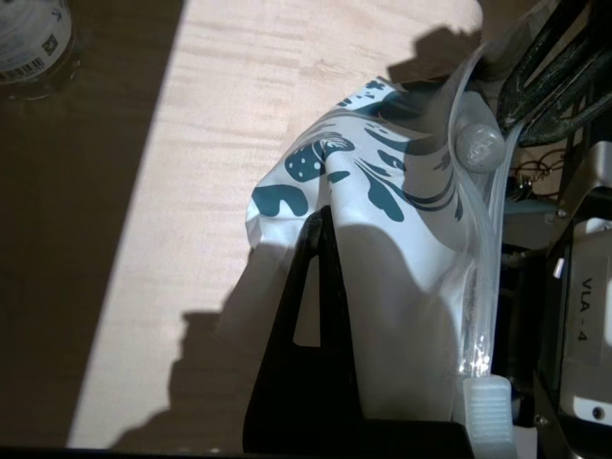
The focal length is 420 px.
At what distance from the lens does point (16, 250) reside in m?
0.228

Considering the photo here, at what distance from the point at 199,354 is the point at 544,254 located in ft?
1.417

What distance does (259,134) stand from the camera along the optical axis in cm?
26.2

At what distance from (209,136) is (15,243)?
0.411 feet

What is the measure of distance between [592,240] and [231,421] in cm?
39.0

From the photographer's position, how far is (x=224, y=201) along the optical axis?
25.0 cm

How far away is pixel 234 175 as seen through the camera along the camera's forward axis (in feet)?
0.835

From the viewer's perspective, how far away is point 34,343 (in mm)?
220

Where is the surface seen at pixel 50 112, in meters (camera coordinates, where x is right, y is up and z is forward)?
(-0.154, 0.071, 0.248)

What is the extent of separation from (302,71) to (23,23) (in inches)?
6.08

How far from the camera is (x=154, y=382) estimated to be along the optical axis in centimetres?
22.3

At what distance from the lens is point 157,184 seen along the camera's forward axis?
24.7cm

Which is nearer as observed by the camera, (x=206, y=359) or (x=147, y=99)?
(x=206, y=359)

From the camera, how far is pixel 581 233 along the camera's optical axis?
1.421 ft

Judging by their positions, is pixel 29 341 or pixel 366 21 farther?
pixel 366 21

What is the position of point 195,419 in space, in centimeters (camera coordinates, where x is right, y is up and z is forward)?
(-6.0, -10.3, 22.2)

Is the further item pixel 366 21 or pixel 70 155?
pixel 366 21
